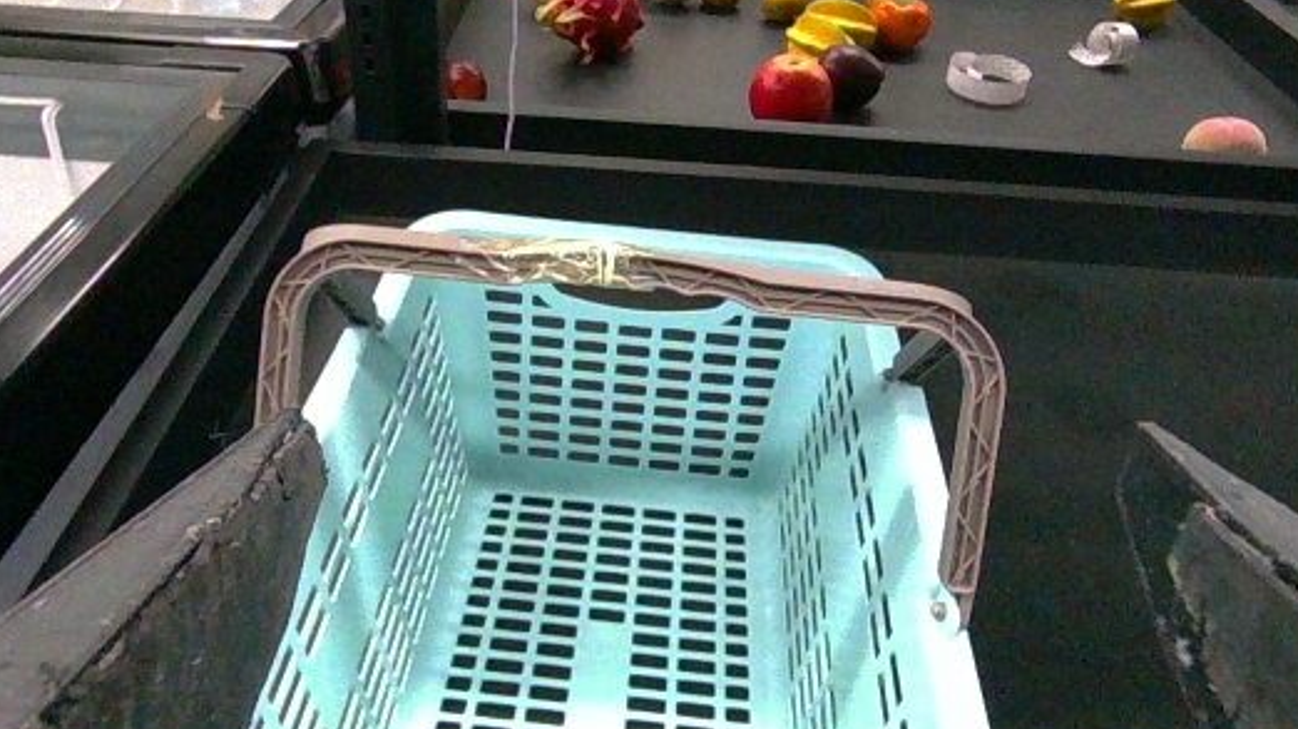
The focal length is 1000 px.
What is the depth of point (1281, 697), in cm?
7.8
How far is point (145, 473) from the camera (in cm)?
61.4
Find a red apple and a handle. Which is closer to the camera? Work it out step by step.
Red apple: pixel (791, 88), depth ≈ 116.5 cm
Handle: pixel (376, 250), depth ≈ 39.1 cm
Compare the depths: 39.1 < 116.5
Closer: handle
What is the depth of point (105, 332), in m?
0.628
